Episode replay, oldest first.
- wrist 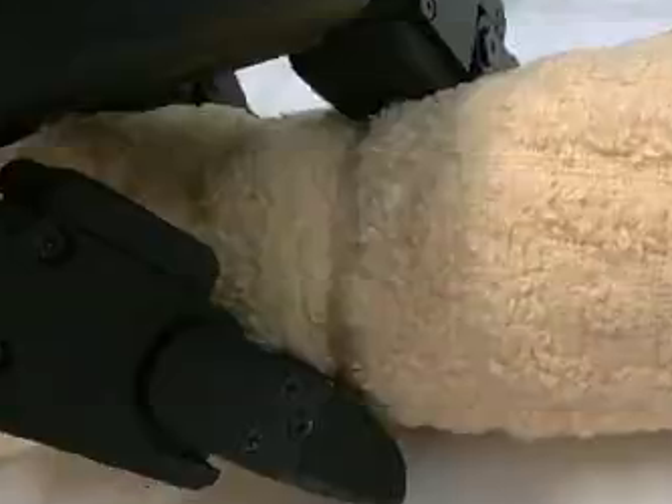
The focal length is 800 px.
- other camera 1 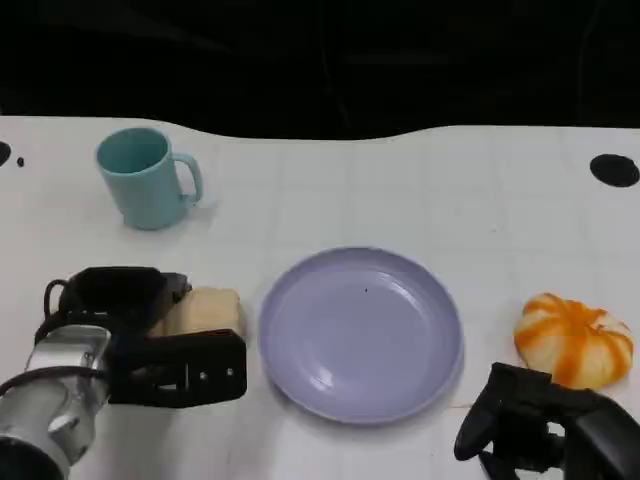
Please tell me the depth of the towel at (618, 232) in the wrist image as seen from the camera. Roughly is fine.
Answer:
4 inches
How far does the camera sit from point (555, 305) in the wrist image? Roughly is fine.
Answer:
4 inches
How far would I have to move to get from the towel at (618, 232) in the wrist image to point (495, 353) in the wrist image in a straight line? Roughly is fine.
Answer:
1 inch
